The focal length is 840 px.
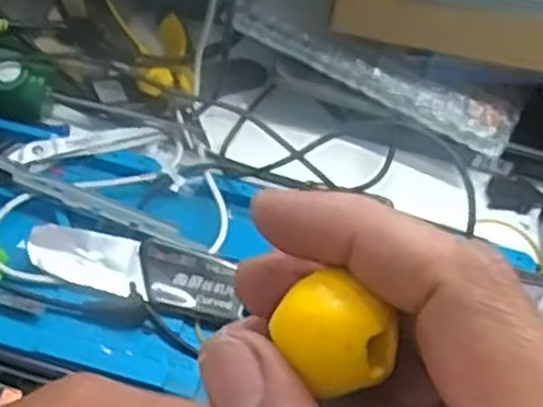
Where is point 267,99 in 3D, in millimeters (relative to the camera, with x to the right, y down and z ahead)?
(-4, -64, 515)

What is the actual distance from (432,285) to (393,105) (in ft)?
1.08

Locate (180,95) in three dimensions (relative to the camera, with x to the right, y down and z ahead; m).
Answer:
(-0.054, -0.063, 0.486)

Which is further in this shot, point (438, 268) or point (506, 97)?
point (506, 97)

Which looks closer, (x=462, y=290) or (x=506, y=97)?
(x=462, y=290)

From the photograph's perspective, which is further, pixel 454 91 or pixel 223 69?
pixel 223 69

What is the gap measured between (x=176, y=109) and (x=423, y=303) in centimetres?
33.3

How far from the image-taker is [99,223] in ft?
1.45

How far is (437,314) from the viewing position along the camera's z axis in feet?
0.55

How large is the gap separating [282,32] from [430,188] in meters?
0.12

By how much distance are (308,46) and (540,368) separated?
0.35 meters

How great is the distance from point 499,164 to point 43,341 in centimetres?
28.3

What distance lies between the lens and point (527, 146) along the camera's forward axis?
49.6 centimetres

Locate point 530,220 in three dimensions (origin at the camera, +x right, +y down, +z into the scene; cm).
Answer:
(14.3, 0.9, 50.1)

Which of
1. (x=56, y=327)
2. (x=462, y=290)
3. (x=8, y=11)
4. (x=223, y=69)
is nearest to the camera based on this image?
(x=462, y=290)

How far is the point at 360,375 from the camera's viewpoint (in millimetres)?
180

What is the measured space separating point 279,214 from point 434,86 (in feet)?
1.07

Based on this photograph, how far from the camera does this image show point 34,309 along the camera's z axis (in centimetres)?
39.9

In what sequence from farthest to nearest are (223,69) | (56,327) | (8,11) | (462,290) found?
(223,69), (8,11), (56,327), (462,290)

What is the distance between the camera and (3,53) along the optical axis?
459 millimetres

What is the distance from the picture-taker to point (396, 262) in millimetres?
170

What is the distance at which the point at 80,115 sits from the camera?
1.609 feet

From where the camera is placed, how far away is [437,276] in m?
0.17
